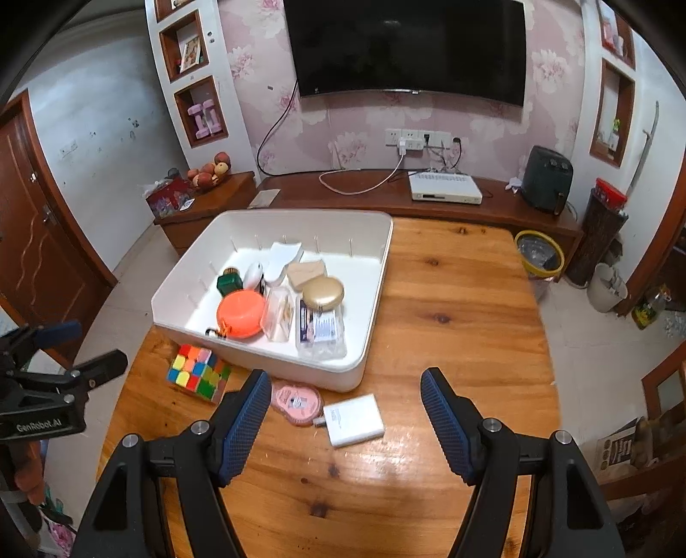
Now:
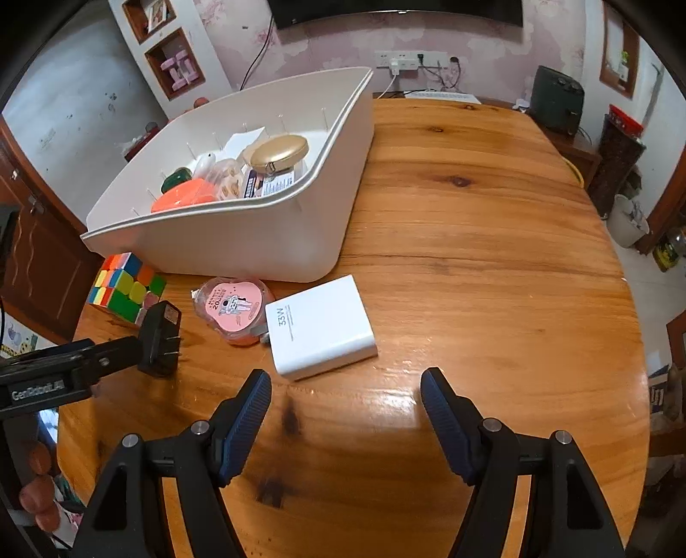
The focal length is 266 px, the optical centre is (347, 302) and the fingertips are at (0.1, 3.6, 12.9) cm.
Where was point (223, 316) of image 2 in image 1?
[291, 409]
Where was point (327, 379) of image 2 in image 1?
[355, 447]
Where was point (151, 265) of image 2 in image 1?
[222, 359]
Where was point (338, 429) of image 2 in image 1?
[361, 473]
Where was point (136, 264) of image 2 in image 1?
[214, 359]
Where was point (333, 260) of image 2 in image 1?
[360, 379]
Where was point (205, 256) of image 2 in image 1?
[272, 369]
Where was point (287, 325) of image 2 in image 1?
[337, 420]
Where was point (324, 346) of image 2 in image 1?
[359, 432]
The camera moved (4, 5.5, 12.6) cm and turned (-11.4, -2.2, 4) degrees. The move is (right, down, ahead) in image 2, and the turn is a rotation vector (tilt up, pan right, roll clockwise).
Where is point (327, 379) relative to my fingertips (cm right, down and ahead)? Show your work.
Match in image 1: (355, 447)
Lens distortion: too large to triangulate
Depth ≈ 15.2 cm
Right of the camera = (x - centre x) * depth / focal length = (327 - 347) * 15.2 / 266 = -1.1 cm
Down from the camera = (y - centre y) * depth / focal length = (379 - 302) * 15.2 / 266 = 4.4 cm
Offset = (right, down, depth) - fingertips = (-1.1, 4.4, 15.2) - (0.1, 3.6, 12.9) = (-1.2, 0.8, 2.3) cm
Between the fingers? no
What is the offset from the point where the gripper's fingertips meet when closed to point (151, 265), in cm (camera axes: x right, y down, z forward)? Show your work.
Match in image 1: (222, 359)
Lens distortion: too large to triangulate
Depth ≈ 19.8 cm
Right of the camera ≈ -18.4 cm
Down from the camera ≈ -3.6 cm
Offset = (right, down, depth) - fingertips = (-18.4, -3.6, 19.8) - (0.1, 3.6, 12.9) = (-18.5, -7.2, 6.9) cm
Between the fingers? no
